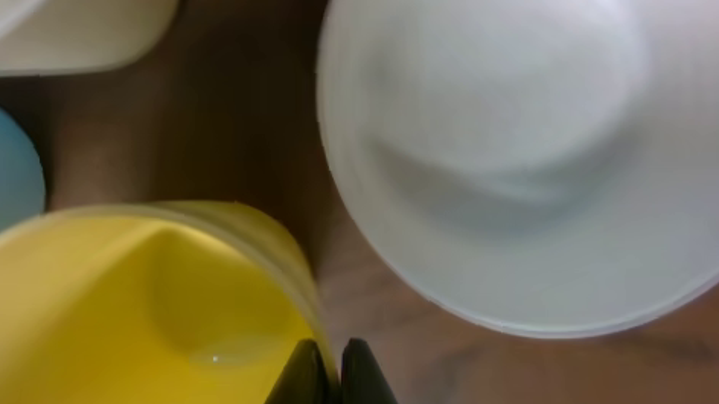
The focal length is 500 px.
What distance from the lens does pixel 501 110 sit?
161 mm

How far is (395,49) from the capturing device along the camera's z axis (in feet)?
0.51

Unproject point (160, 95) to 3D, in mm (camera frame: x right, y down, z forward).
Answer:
(-63, -34, 152)

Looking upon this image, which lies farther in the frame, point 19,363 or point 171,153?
point 171,153

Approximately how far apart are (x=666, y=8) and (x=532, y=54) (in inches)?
1.46

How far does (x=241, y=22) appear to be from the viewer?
0.15 m

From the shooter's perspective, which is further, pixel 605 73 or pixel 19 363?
pixel 605 73

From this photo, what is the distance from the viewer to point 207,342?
0.15m

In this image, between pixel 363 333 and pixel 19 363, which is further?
pixel 363 333

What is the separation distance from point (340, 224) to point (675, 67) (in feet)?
0.36

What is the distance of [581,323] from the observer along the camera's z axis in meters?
0.13

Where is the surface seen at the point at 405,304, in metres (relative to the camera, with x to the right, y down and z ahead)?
(0.016, 0.035, 0.170)

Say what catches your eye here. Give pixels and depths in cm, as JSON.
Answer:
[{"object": "yellow cup", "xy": [105, 339], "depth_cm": 12.5}, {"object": "white bowl", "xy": [568, 109], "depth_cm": 16.3}]

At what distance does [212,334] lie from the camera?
15.2cm

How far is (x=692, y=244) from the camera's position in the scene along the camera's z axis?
0.13 m

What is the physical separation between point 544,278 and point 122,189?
0.433 ft

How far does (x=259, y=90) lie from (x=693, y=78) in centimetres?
12.7

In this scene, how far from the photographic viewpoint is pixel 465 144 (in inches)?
6.37
